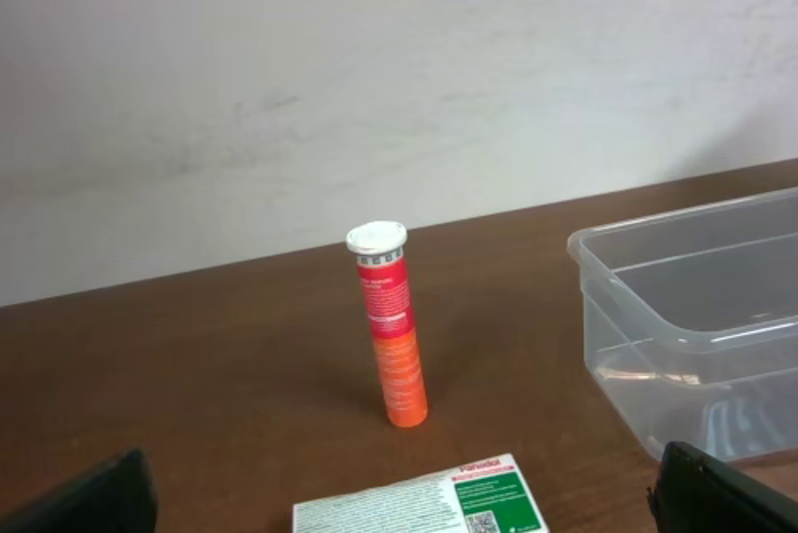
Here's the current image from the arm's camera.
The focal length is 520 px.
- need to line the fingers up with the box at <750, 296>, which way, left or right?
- Right
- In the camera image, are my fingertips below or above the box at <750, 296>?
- Below
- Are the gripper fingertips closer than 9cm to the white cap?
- Nope
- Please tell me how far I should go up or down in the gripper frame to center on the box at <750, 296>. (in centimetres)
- Down by 10.1cm
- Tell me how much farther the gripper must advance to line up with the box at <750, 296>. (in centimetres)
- Roughly 27.1cm
